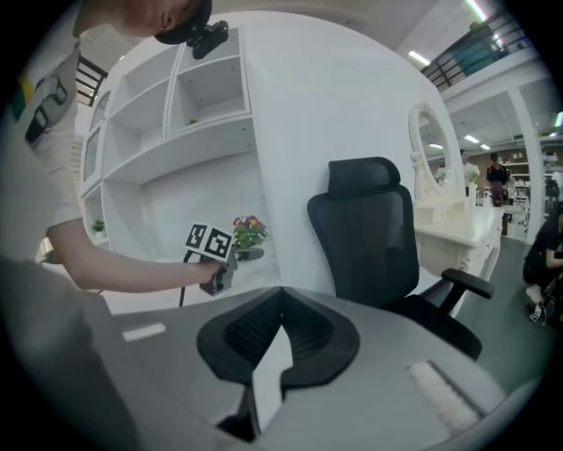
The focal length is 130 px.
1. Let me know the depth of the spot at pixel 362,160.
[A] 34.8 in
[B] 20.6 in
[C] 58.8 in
[B]
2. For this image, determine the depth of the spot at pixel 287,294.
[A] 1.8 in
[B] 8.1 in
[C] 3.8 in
[C]
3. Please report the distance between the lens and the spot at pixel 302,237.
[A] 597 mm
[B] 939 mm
[A]
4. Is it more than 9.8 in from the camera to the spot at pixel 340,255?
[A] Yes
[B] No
[A]
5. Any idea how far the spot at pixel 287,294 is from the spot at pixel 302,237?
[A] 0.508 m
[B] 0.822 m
[A]
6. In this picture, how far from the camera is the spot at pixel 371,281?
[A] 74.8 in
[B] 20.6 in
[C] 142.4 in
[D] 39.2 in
[B]
